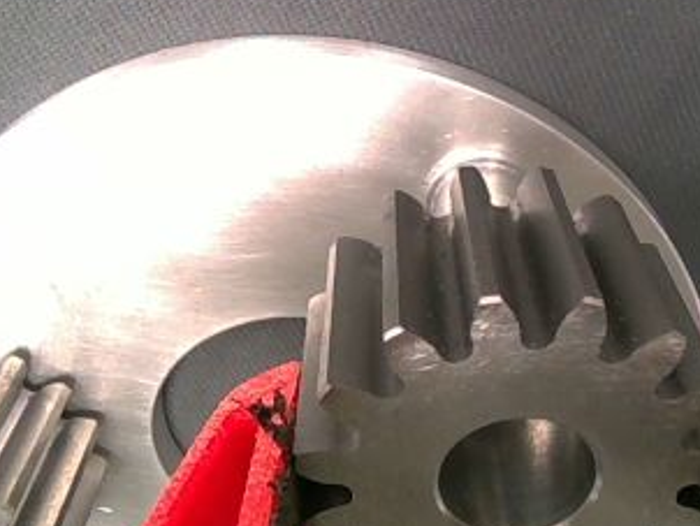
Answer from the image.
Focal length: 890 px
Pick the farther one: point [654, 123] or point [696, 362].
point [654, 123]

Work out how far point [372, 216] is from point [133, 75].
39 mm

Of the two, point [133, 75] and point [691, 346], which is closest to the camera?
point [691, 346]

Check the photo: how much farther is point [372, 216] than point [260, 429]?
48 mm

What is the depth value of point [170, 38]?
126 mm

